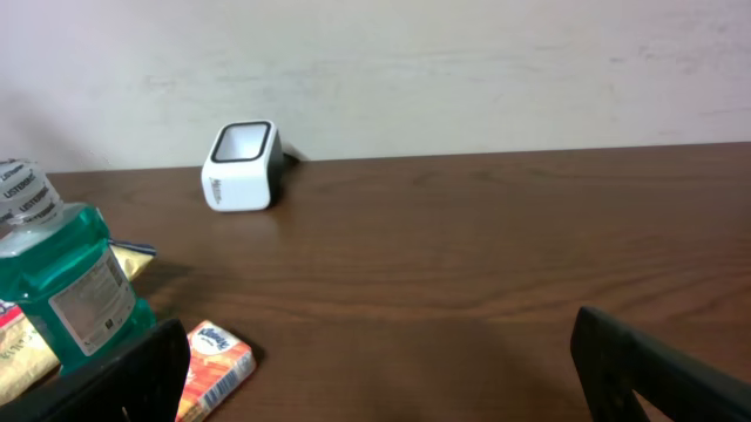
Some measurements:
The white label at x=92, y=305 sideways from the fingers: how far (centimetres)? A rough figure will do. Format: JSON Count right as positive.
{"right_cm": -20}
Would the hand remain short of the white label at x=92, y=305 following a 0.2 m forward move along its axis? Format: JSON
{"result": false}
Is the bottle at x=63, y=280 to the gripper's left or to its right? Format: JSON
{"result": "left"}
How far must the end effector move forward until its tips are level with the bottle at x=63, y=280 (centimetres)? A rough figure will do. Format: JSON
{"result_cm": 13}
